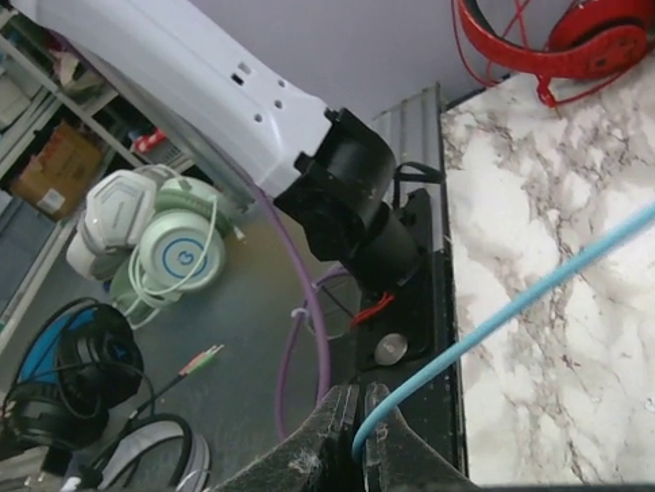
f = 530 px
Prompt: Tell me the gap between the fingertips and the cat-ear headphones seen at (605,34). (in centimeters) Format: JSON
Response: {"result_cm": 42.5}

